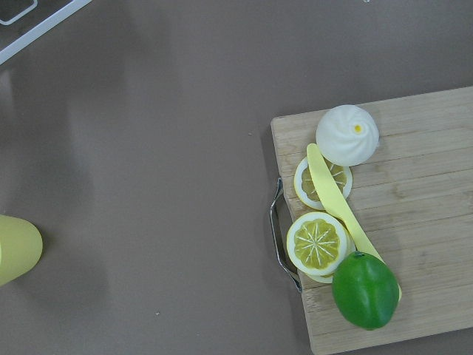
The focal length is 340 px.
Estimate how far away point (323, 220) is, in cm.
32.8
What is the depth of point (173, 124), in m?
0.369
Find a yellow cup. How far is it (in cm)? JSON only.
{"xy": [20, 238], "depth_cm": 30.9}
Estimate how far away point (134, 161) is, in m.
0.364
